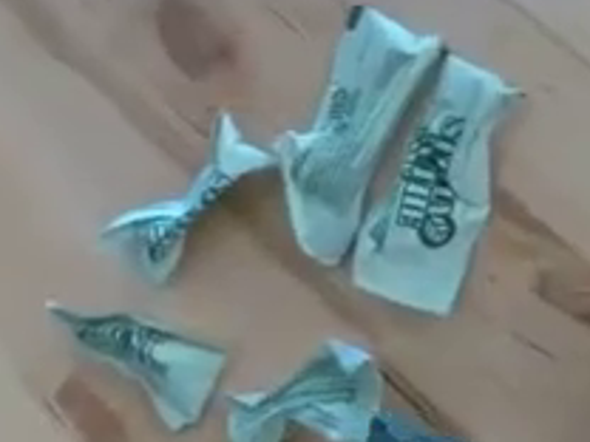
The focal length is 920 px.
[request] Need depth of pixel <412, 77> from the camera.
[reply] 23.7 cm
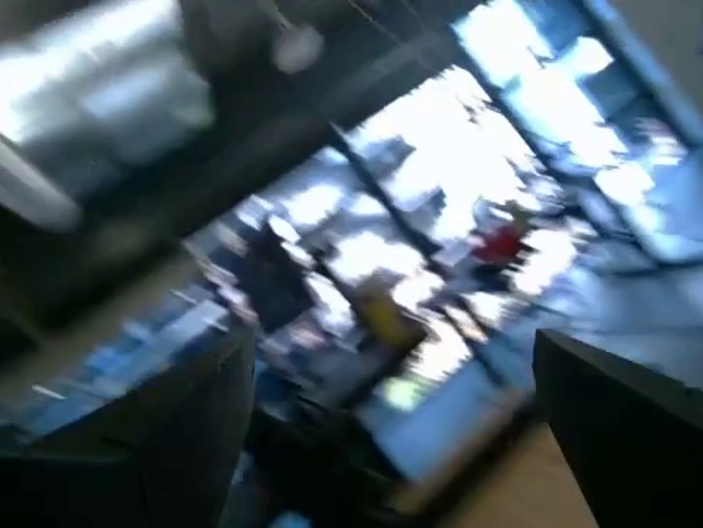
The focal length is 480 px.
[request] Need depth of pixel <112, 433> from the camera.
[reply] 6.2 cm
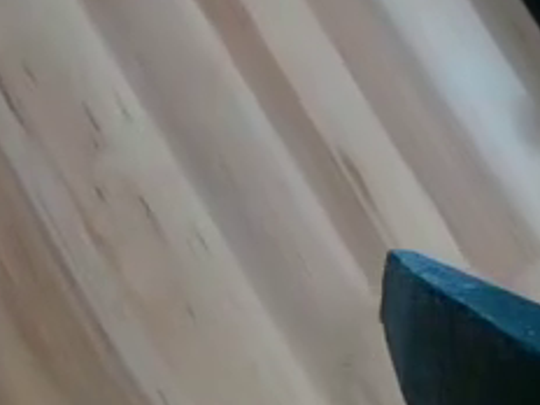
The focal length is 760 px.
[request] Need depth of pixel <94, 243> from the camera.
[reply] 28.5 cm
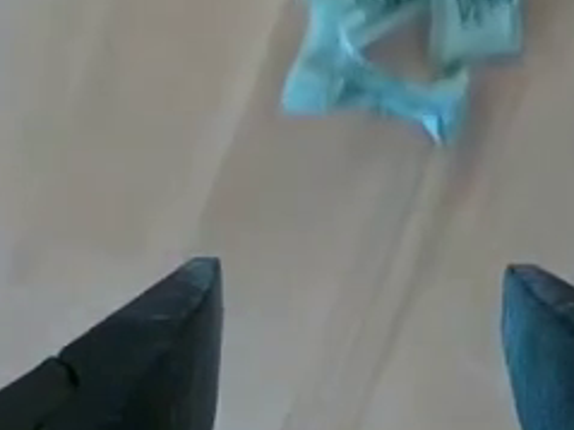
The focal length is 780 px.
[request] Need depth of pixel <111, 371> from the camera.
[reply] 7.6 cm
